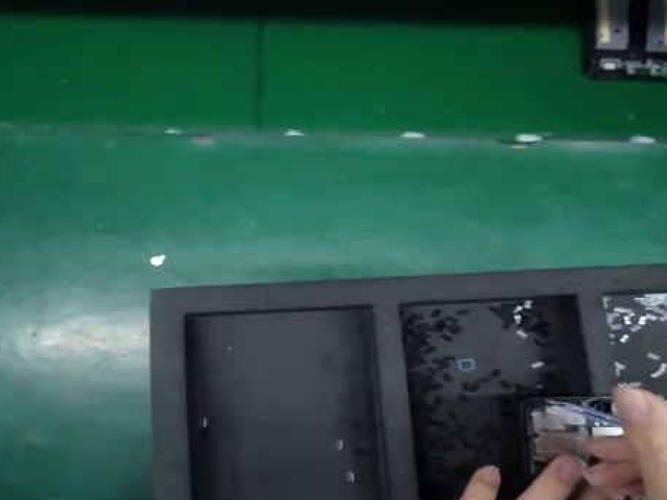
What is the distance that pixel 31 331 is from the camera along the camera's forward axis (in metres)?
0.264

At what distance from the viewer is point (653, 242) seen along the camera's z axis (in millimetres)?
316

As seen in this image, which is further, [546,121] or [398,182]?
[546,121]

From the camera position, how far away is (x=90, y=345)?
0.264m

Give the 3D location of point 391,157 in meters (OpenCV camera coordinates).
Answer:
(0.037, -0.079, 0.320)

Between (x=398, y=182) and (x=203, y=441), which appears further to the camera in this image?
(x=398, y=182)

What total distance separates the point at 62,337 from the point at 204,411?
105 mm

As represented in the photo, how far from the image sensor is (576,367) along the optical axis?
0.900 ft

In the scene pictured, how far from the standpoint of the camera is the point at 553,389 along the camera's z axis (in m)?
0.269

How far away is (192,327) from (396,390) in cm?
12.6

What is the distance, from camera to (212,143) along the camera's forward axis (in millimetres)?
312

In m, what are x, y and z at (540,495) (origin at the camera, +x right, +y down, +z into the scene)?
(0.102, 0.161, 0.215)

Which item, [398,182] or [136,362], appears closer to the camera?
[136,362]

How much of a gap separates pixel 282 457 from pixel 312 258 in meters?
0.156

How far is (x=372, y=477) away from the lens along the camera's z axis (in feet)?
0.805

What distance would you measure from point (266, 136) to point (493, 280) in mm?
190

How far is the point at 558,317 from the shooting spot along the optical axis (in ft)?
0.926

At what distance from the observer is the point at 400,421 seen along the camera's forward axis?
23.7cm

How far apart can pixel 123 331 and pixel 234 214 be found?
117 millimetres

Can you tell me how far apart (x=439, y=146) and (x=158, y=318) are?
232mm

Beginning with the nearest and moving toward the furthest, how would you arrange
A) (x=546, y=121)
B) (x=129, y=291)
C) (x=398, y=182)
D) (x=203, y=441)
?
(x=203, y=441) < (x=129, y=291) < (x=398, y=182) < (x=546, y=121)

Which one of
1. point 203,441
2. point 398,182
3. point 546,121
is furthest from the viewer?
point 546,121

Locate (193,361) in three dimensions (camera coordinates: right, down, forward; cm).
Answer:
(-8.1, 8.5, 25.5)
